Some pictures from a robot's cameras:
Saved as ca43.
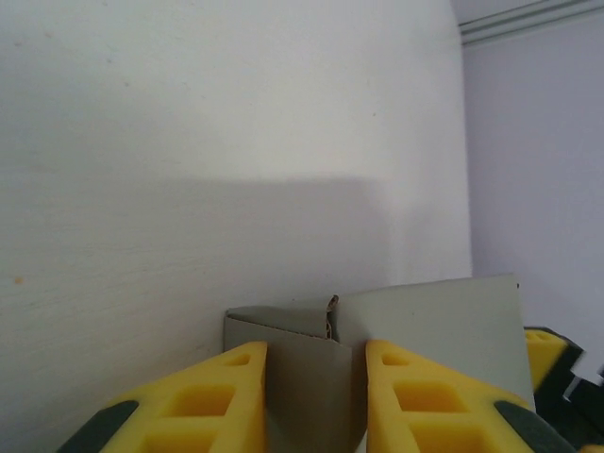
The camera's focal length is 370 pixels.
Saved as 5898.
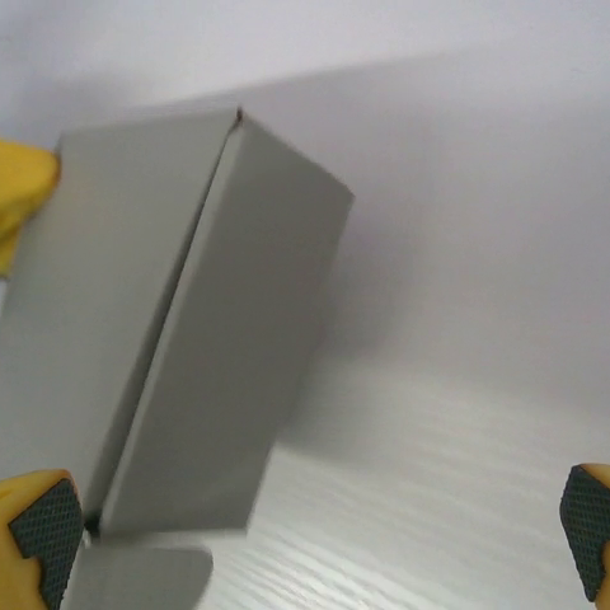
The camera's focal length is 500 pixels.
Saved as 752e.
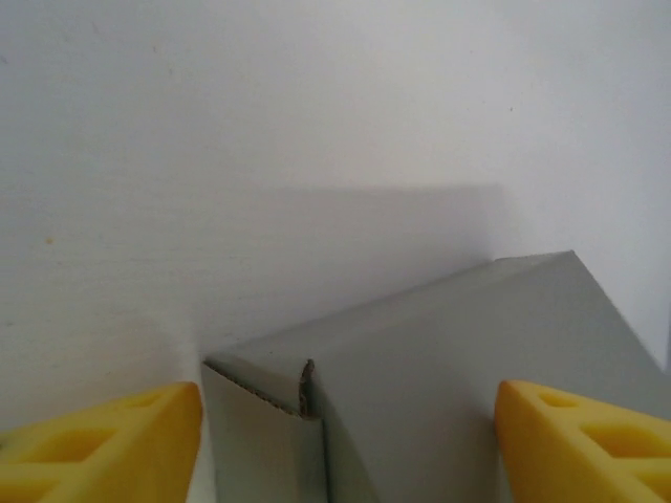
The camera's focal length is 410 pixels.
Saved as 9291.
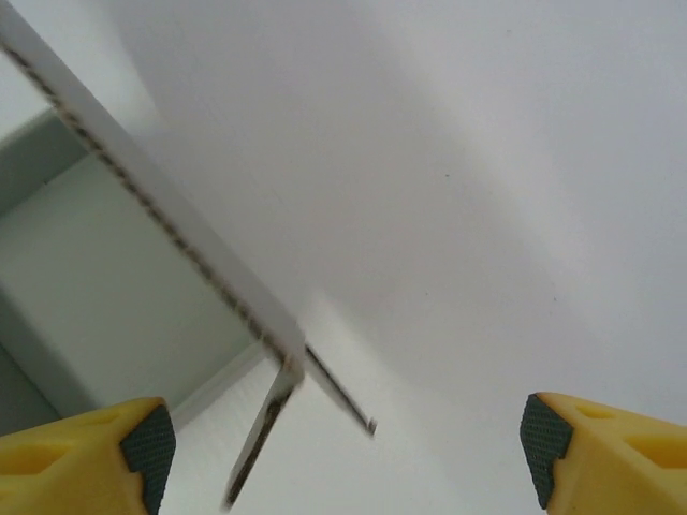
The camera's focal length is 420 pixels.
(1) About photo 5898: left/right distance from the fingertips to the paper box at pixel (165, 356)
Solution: 36 millimetres left.
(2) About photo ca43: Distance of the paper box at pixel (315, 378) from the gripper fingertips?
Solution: About 14 millimetres straight-line.
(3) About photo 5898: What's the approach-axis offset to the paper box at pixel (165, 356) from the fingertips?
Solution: About 27 millimetres.
